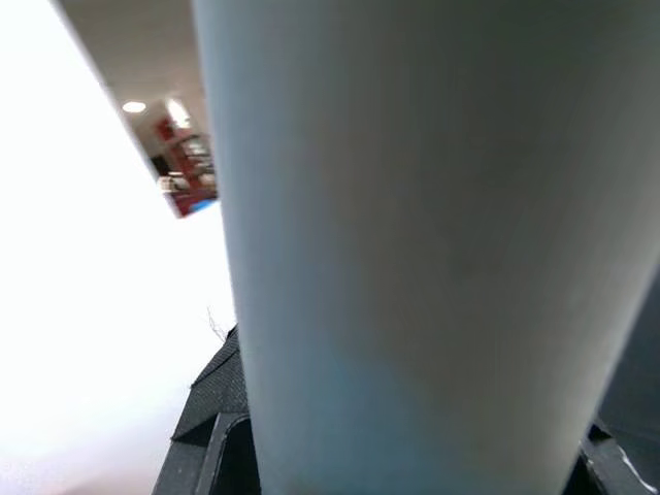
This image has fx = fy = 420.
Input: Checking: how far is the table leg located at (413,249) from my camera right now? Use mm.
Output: The camera is 41 millimeters from the table leg located at (413,249).
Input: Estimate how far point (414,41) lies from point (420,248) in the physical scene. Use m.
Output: My estimate is 0.02 meters.
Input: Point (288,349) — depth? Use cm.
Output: Roughly 5 centimeters.
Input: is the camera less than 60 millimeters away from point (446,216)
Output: Yes.
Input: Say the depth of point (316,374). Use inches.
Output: 2 inches from the camera.
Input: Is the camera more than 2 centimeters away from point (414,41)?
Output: Yes.
